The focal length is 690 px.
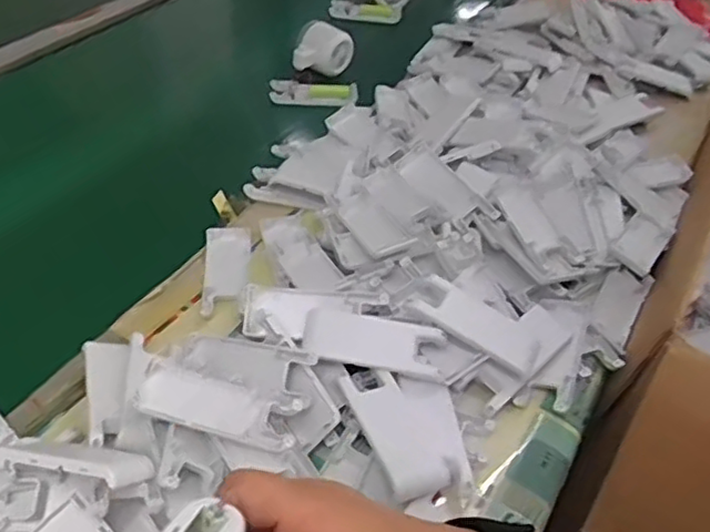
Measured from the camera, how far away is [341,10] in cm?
100.9

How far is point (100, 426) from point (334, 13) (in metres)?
0.741

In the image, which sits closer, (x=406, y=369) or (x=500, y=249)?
(x=406, y=369)

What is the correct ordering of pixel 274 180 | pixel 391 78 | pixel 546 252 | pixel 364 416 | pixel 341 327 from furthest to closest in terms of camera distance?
pixel 391 78, pixel 274 180, pixel 546 252, pixel 341 327, pixel 364 416

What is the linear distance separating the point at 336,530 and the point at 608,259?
1.330 ft

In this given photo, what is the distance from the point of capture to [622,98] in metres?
0.830

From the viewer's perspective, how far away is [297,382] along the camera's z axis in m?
0.494

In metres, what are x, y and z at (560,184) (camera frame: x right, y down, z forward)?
(0.186, -0.074, 0.629)

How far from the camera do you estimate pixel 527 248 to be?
1.951 ft

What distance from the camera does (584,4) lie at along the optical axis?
98.1cm

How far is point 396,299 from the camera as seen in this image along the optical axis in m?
0.543

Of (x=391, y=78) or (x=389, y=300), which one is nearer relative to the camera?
(x=389, y=300)

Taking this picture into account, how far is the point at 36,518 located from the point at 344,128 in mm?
459

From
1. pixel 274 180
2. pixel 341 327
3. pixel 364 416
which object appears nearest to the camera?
pixel 364 416

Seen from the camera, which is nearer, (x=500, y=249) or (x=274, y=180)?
(x=500, y=249)

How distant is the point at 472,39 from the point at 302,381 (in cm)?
59.4

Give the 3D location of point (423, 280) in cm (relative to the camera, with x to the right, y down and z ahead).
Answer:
(5.2, 1.2, 53.4)

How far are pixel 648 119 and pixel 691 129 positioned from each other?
102mm

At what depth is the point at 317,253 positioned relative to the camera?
60.2 centimetres

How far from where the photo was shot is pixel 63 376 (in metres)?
0.513

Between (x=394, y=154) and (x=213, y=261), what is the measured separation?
0.218 meters

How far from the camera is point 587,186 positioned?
0.649m

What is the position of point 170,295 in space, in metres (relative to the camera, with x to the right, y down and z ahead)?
(-0.154, 0.025, 0.580)
